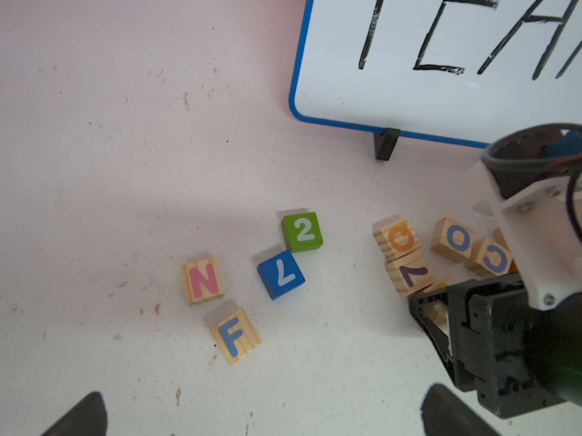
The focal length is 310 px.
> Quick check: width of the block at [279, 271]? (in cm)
3.2
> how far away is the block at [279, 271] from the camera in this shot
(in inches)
9.9
